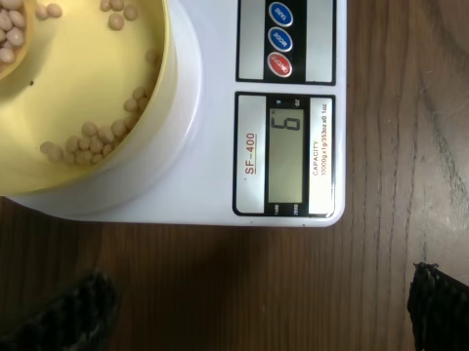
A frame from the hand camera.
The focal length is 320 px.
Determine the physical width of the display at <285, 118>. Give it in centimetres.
1.8 centimetres.
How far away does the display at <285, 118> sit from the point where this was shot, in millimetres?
176 millimetres.
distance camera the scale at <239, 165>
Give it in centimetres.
17.4 centimetres.
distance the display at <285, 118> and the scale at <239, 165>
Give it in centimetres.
3.6 centimetres.
